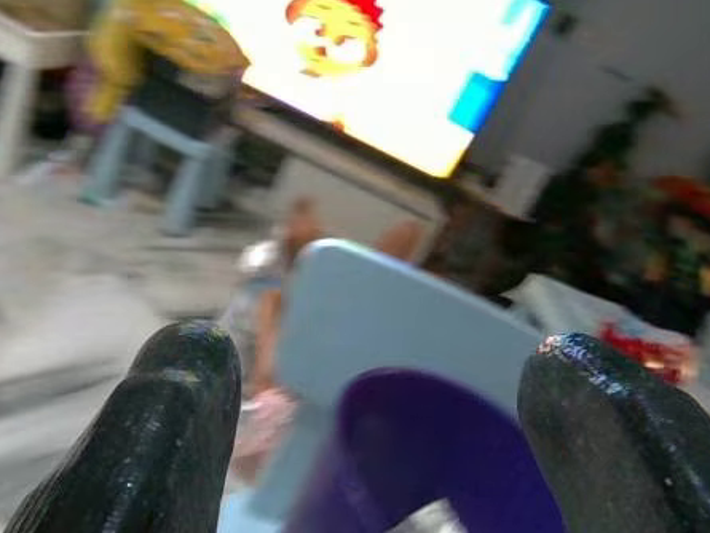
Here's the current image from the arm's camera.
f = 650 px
depth at the surface at (629, 426)	2.9 inches
distance camera to the surface at (579, 466)	3.3 inches
direct distance the surface at (674, 497)–the surface at (629, 426)	0.4 inches
the surface at (674, 497) z-depth	2.5 inches
camera-to-surface at (8, 422) distance	41.3 inches
the surface at (284, 430) vs the surface at (275, 264) closest	The surface at (284, 430)
